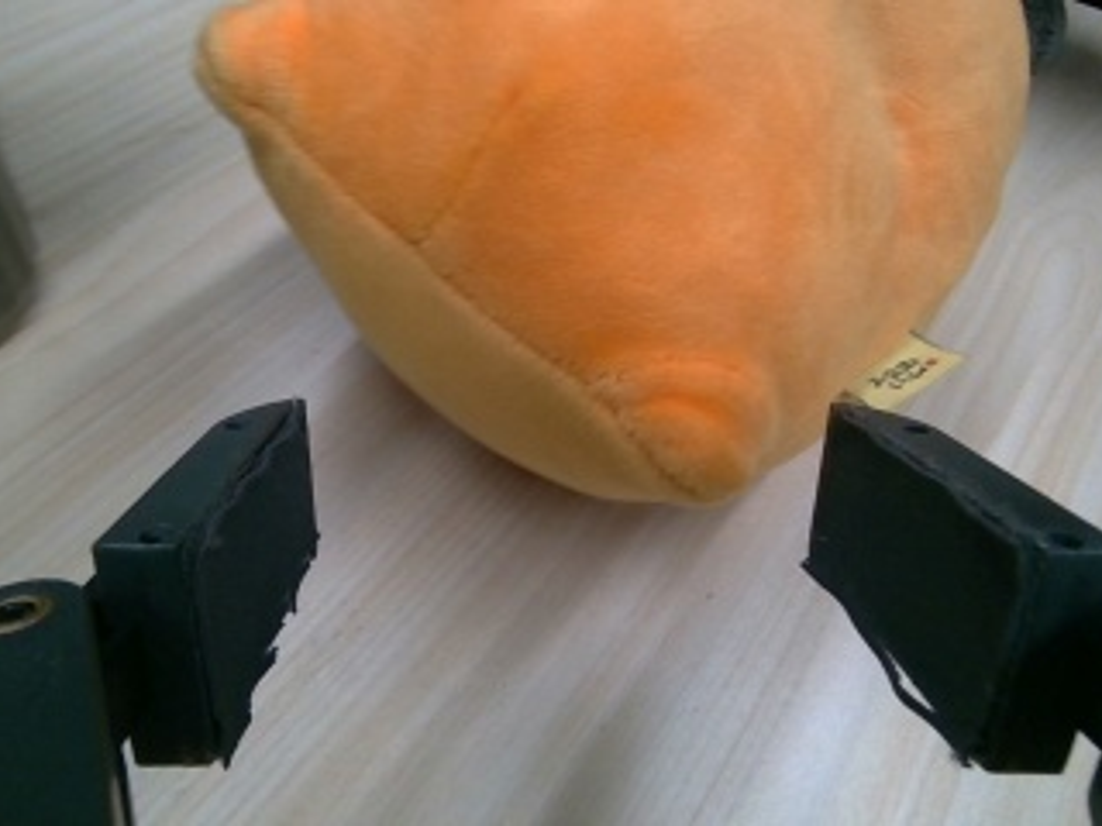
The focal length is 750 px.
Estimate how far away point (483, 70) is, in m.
0.11
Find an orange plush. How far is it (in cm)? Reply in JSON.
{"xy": [638, 201], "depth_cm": 10.9}
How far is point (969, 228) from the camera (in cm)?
14.1
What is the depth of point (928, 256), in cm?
13.8
